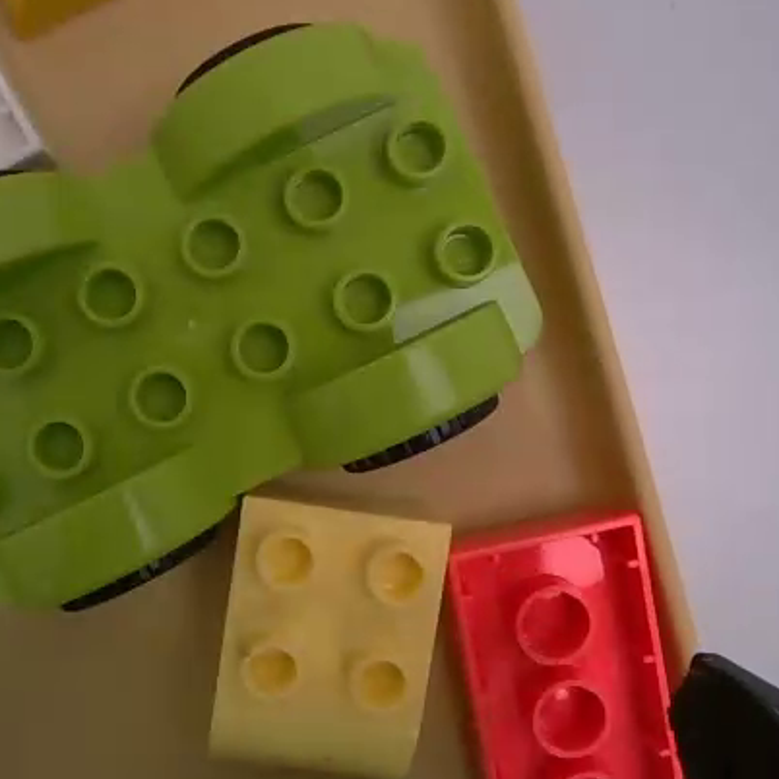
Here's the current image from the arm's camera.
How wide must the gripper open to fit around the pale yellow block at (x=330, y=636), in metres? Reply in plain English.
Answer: Side to side, the width of the pale yellow block at (x=330, y=636) is about 0.03 metres.
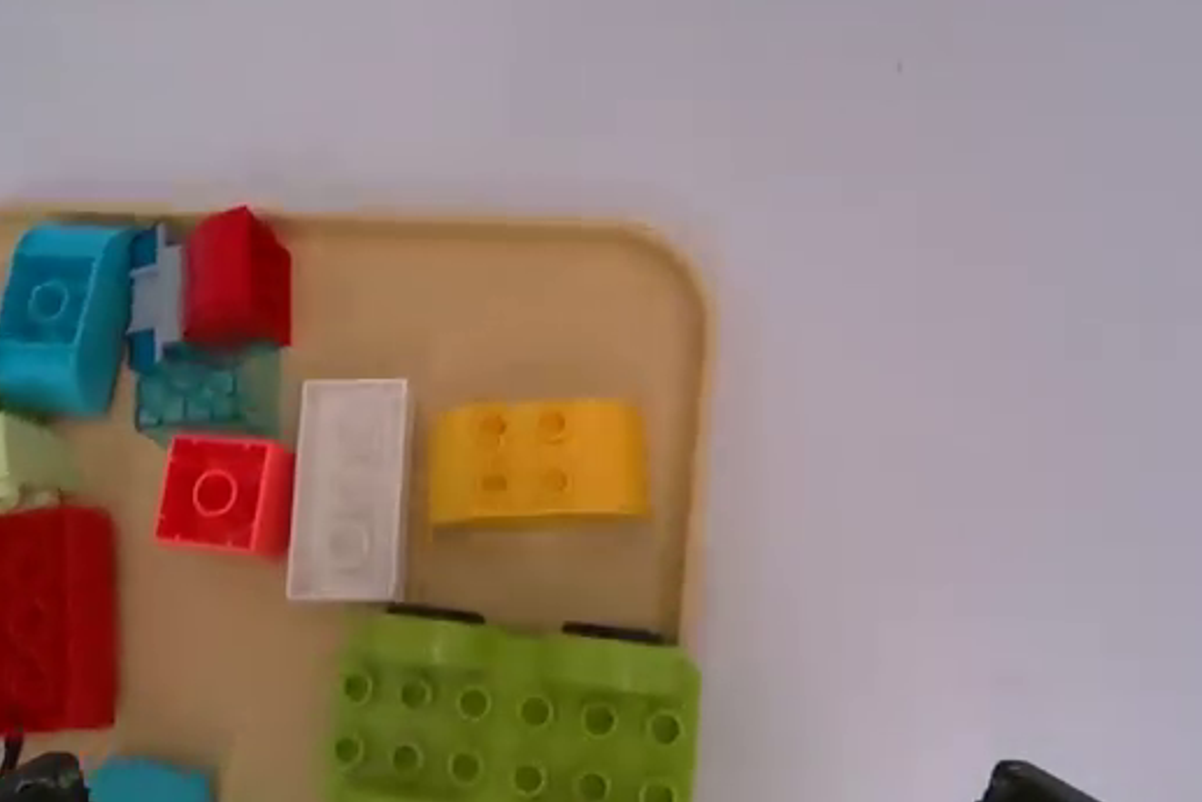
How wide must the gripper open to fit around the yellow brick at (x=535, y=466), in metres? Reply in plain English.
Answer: Side to side, the width of the yellow brick at (x=535, y=466) is about 0.03 metres.
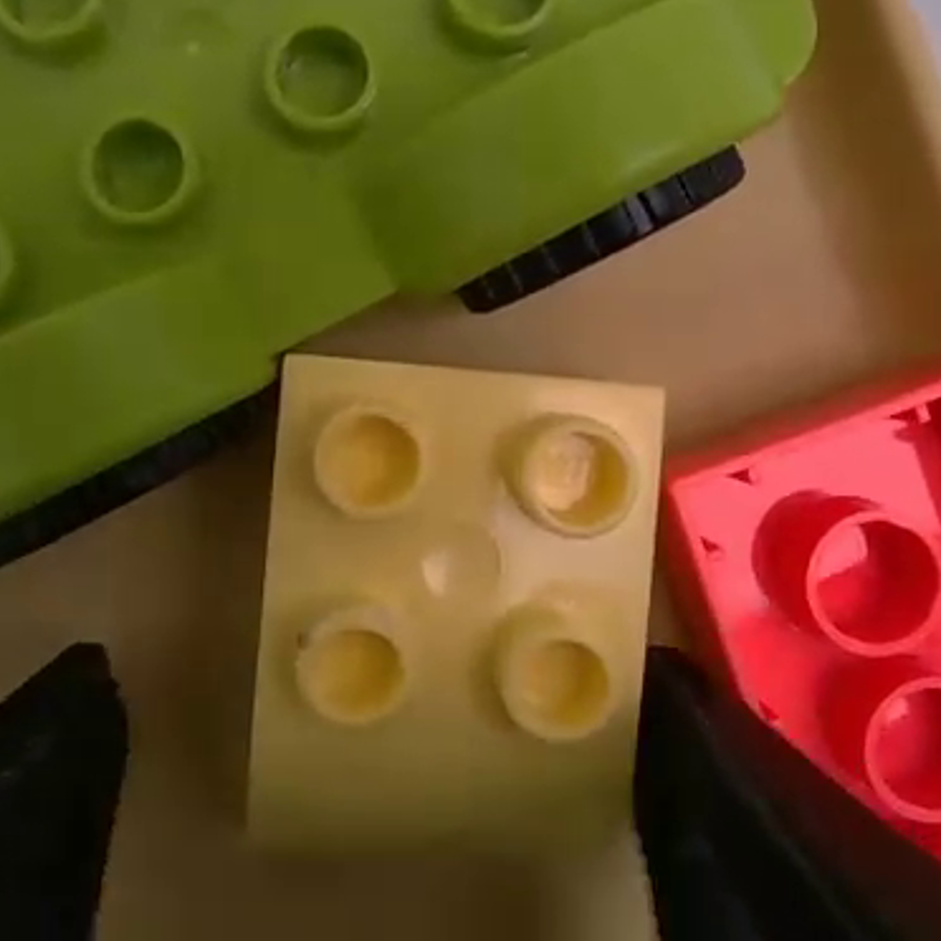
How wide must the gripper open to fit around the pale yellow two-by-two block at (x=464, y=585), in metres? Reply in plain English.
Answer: Side to side, the width of the pale yellow two-by-two block at (x=464, y=585) is about 0.03 metres.
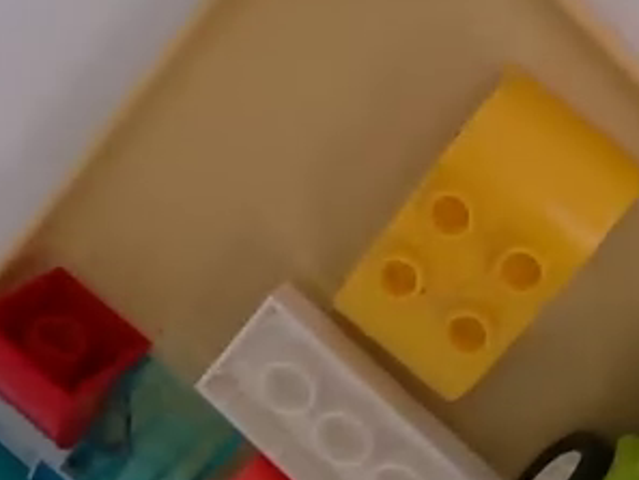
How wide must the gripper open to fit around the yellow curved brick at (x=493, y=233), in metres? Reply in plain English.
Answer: Side to side, the width of the yellow curved brick at (x=493, y=233) is about 0.03 metres.
